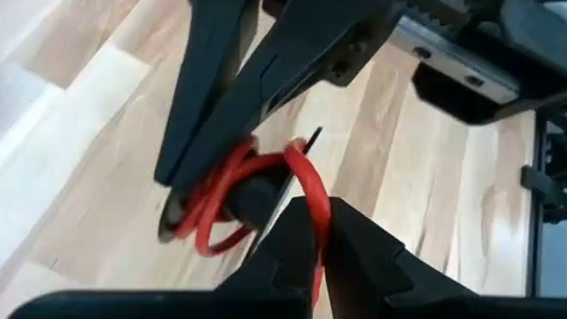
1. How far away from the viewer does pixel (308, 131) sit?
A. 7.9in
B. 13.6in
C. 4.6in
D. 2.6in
B.
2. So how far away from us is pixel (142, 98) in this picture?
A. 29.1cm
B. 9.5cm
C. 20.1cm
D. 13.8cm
A.
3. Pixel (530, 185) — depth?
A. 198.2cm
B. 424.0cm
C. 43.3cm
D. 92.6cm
C.
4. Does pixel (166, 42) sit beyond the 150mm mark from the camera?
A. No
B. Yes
B.
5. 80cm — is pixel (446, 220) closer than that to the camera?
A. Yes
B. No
A.
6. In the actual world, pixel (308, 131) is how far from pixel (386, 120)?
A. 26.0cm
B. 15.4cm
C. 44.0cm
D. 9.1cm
D.
